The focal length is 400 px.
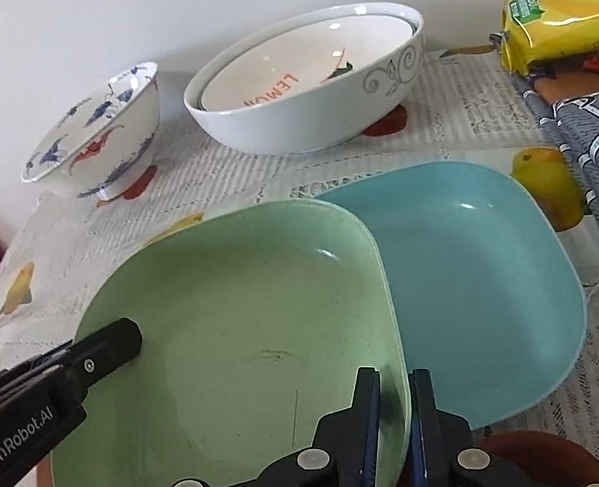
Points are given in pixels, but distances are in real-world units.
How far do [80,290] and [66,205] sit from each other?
182 millimetres

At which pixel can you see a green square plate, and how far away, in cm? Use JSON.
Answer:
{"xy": [228, 357], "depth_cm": 16.6}

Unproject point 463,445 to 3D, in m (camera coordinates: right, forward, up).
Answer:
(0.035, 0.076, -0.045)

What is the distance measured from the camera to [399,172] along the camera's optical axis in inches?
8.34

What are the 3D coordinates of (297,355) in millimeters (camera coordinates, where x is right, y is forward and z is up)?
(-2, 154, -43)

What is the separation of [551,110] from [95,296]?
307 mm

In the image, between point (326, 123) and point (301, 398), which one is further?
point (326, 123)

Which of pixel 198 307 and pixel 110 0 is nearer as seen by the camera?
pixel 198 307

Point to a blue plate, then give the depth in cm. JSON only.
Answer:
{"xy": [477, 291], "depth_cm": 17.6}

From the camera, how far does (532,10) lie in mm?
236

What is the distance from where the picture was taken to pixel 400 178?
8.36 inches

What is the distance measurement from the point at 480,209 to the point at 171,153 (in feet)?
1.047

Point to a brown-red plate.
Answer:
(523, 461)

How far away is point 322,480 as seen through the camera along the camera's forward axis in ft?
0.228

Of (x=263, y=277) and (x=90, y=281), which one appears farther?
(x=90, y=281)

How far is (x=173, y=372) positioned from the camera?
17.1cm

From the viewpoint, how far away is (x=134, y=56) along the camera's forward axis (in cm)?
42.2

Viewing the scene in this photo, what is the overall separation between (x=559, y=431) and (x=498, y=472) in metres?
0.094

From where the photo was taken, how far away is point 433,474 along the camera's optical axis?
0.223 feet

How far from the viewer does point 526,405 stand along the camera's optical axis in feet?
0.368
